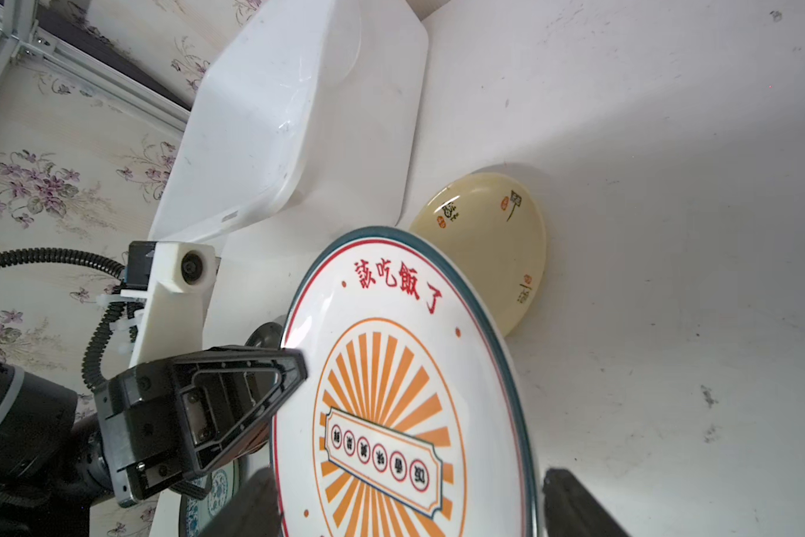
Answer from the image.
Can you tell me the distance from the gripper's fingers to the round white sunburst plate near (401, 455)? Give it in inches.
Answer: About 2.8 in straight-line.
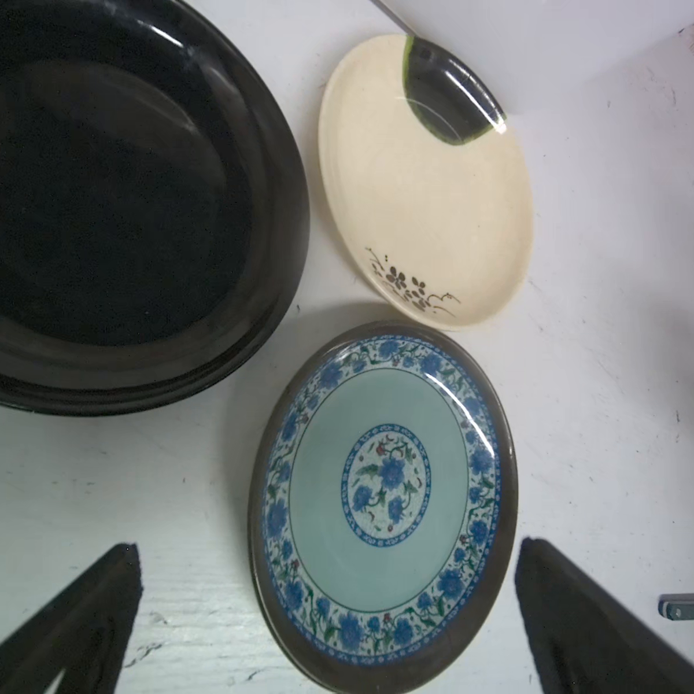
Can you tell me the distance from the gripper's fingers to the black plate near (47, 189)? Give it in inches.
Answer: About 5.7 in straight-line.
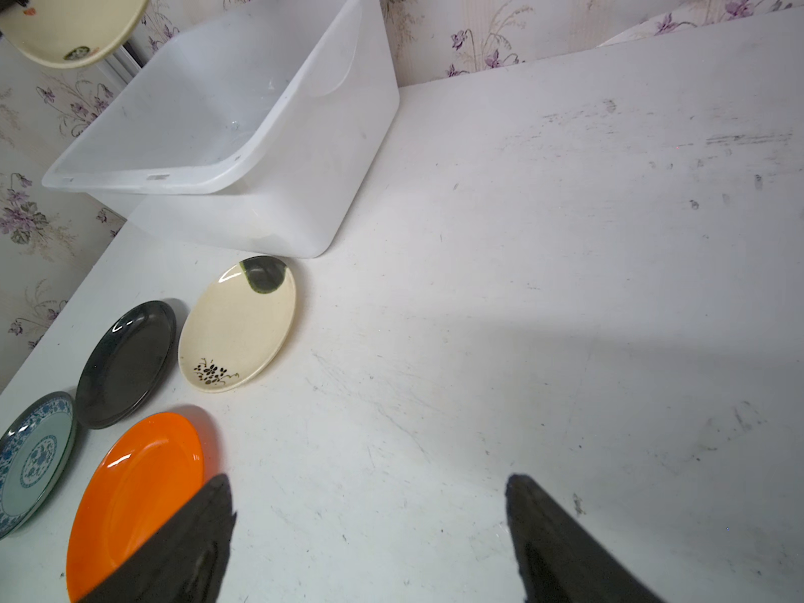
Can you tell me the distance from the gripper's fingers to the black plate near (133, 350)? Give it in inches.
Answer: About 17.4 in straight-line.
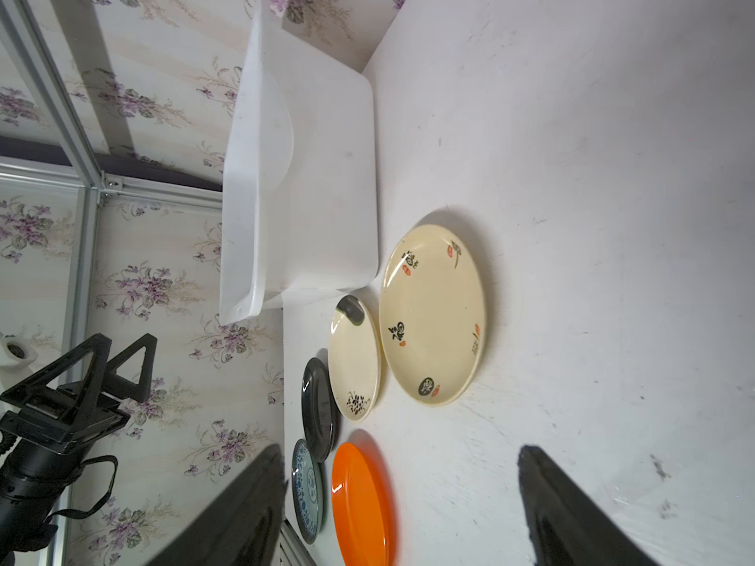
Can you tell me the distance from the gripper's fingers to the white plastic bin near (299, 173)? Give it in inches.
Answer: About 11.5 in straight-line.
